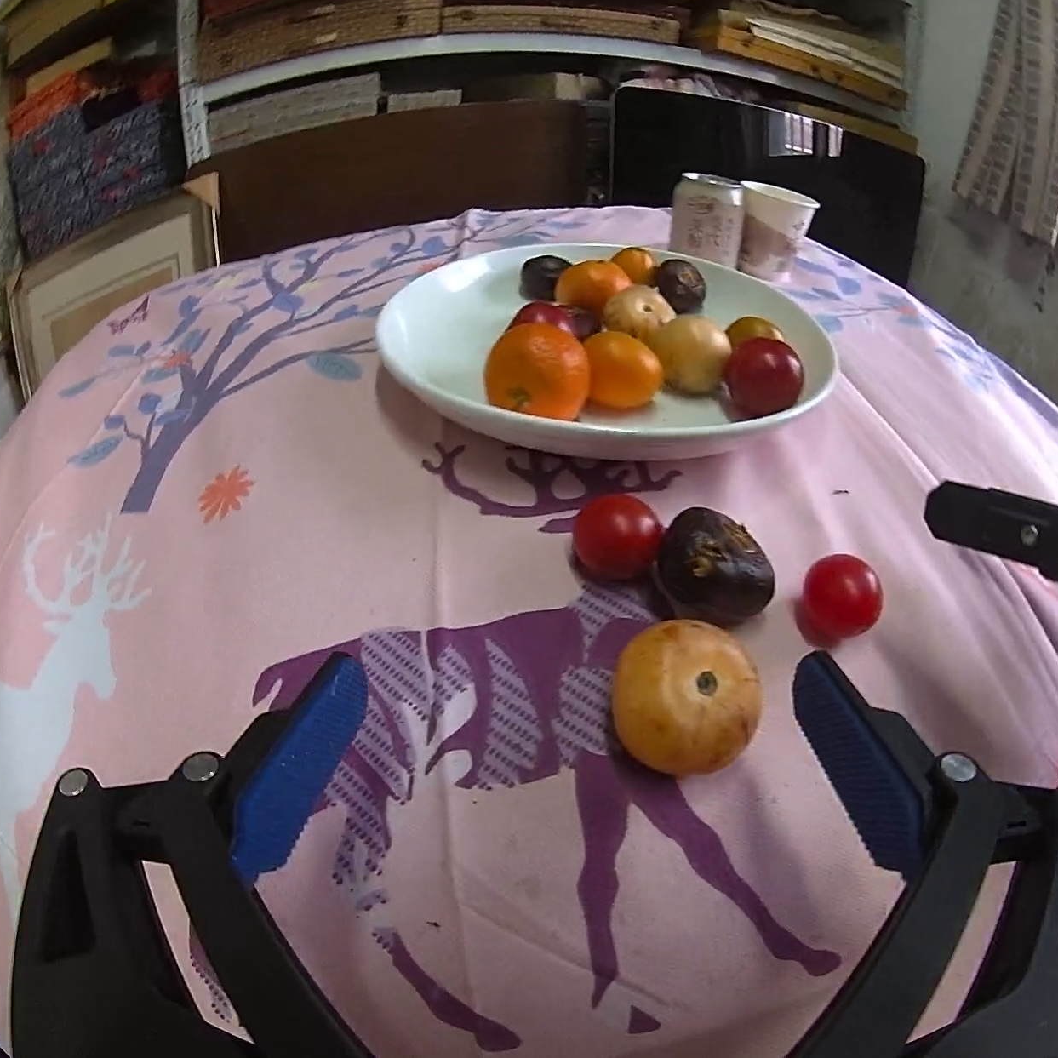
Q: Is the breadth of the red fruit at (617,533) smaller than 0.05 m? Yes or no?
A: yes
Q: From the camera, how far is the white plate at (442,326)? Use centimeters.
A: ~29.8 cm
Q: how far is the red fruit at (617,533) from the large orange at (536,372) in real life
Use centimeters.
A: ~7.7 cm
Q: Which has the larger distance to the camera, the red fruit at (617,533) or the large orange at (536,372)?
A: the large orange
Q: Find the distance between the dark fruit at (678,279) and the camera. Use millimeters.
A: ~324 mm
